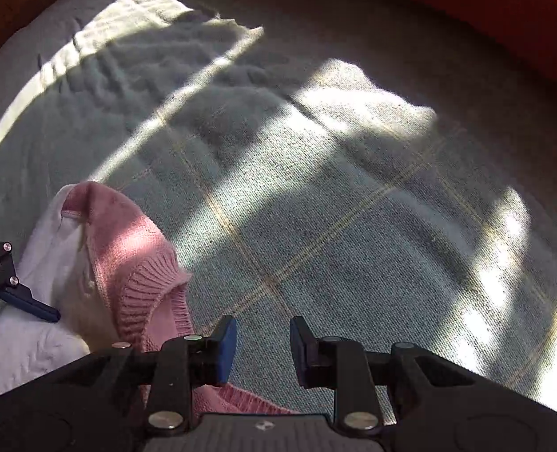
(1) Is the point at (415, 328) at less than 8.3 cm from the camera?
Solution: no
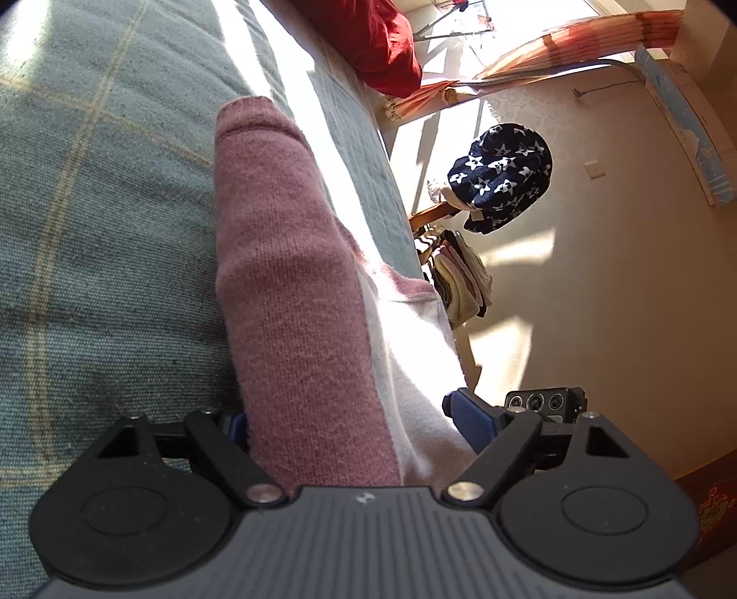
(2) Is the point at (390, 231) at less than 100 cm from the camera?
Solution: yes
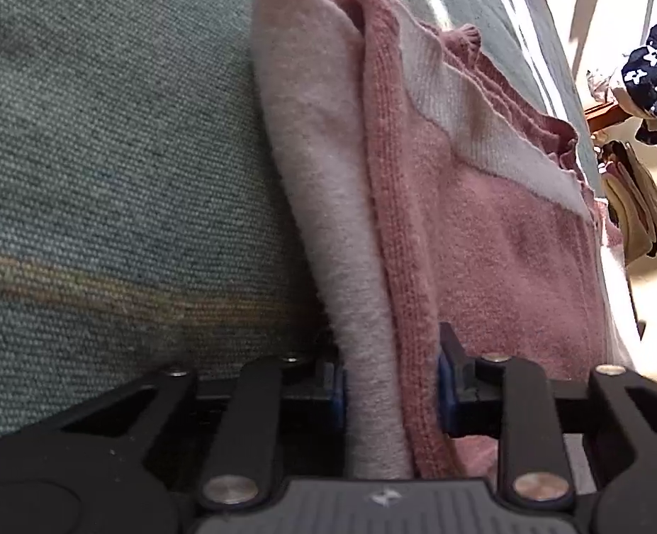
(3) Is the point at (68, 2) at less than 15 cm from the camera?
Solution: yes
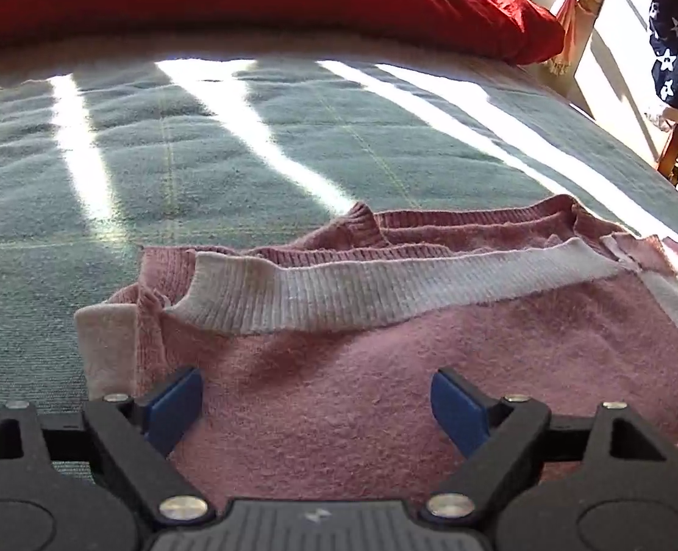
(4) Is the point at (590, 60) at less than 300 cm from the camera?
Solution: yes
